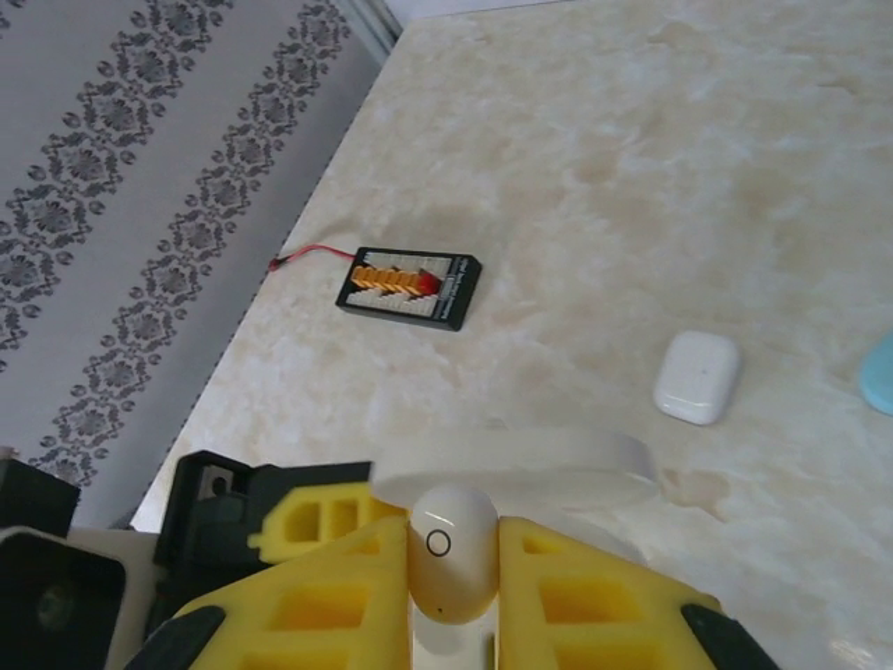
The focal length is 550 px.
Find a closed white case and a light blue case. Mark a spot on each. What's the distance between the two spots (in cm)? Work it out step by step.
Closed white case: at (698, 377), depth ≈ 34.7 cm
Light blue case: at (879, 374), depth ≈ 29.6 cm
Gap across the image ≈ 7.7 cm
Depth gap = 34.7 − 29.6 = 5.1 cm
Straight-line distance = √(gap across the image² + depth gap²) = √(7.7² + 5.1²) = 9.2 cm
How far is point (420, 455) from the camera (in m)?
0.11
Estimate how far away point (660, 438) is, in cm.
36.3
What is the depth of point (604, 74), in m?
0.51
